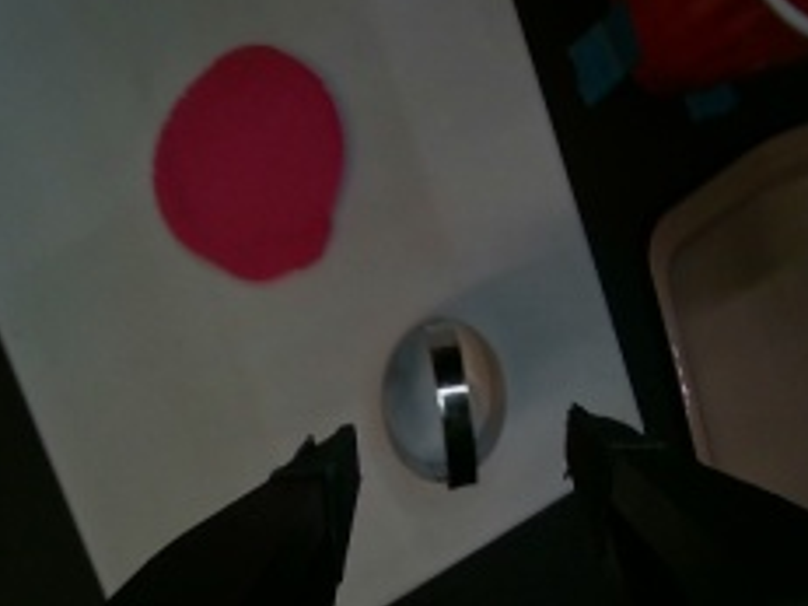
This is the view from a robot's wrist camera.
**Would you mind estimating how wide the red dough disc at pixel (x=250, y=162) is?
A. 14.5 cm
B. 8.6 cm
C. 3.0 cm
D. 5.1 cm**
B

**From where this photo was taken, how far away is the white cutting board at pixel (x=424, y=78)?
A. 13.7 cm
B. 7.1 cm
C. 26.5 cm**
C

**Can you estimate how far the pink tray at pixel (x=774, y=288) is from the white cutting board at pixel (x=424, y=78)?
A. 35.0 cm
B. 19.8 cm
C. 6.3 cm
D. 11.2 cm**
B

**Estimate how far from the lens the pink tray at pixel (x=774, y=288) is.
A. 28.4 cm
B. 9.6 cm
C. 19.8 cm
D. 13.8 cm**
A

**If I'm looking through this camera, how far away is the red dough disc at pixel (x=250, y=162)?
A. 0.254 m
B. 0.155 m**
A

